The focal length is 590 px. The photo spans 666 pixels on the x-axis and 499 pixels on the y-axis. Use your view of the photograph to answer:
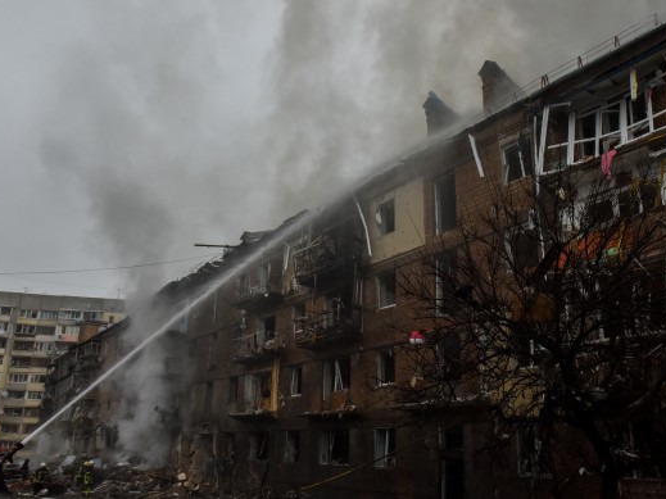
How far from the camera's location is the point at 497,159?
1943cm

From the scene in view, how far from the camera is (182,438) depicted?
112 feet

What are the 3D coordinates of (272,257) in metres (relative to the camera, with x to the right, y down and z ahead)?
(-3.08, 0.40, 30.16)

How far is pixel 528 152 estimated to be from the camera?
60.1ft

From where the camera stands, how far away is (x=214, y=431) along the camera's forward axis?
103 ft

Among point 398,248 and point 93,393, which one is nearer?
point 398,248

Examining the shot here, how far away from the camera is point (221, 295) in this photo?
113 feet

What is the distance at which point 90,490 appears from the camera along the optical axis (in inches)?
1167

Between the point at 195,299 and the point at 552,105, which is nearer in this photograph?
the point at 552,105

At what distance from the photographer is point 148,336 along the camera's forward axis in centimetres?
4266

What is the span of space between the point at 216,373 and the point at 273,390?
7.06 metres

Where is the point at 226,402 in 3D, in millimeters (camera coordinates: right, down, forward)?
(-5623, 8065, 31197)

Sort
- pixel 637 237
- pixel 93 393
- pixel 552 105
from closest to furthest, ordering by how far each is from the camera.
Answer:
1. pixel 637 237
2. pixel 552 105
3. pixel 93 393

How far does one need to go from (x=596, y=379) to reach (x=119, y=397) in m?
41.5

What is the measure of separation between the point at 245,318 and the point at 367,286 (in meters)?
9.87

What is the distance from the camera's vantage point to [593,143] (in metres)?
17.0

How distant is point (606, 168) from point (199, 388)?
26.7m

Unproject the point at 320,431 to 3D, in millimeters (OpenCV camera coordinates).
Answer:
(-515, 7320, 23693)

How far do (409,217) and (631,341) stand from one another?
14.1 meters

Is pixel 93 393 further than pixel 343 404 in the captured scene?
Yes

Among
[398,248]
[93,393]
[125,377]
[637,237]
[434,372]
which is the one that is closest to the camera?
[637,237]

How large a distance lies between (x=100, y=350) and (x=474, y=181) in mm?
43375

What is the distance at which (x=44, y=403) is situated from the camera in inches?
2655
